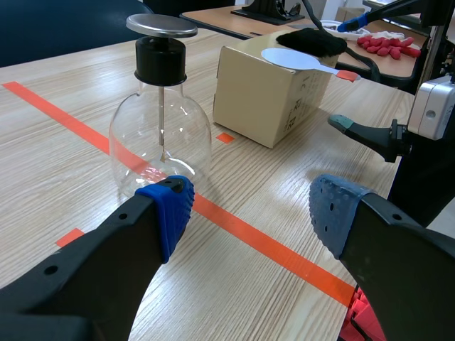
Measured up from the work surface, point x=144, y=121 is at 86 millimetres.
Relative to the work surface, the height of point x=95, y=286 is 130 millimetres.
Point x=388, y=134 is 58 millimetres above the work surface.
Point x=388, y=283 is 129 millimetres above the work surface.
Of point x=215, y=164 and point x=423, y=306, point x=423, y=306 is higher.
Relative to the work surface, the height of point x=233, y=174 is 0 millimetres.
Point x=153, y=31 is 154 millimetres above the work surface.
